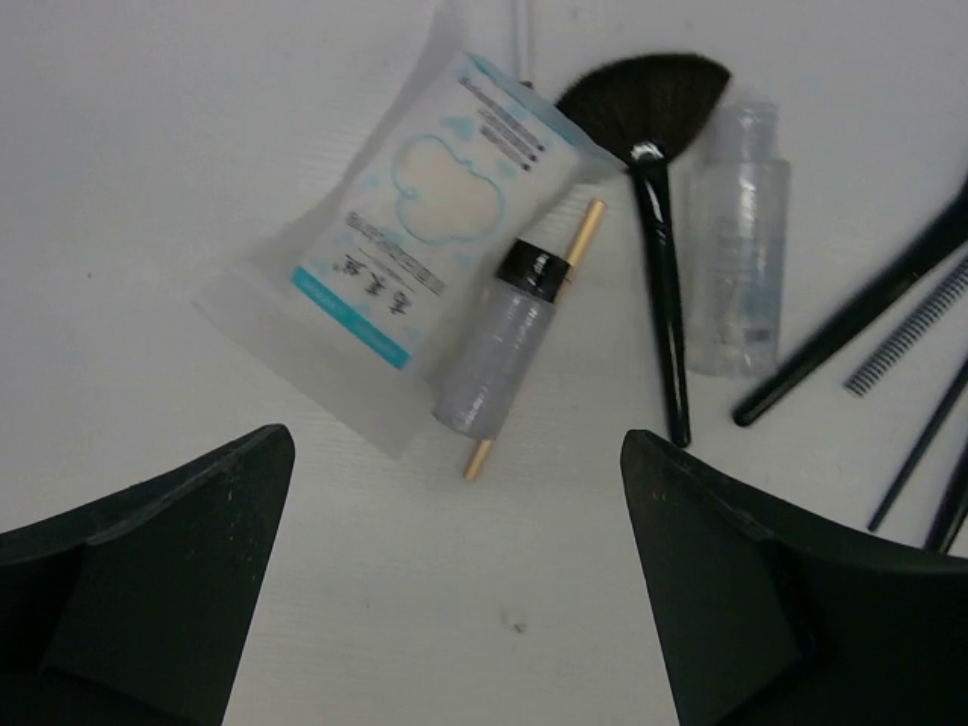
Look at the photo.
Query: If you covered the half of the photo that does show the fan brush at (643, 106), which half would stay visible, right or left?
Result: Left.
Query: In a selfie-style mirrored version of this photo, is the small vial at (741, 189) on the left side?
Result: Yes.
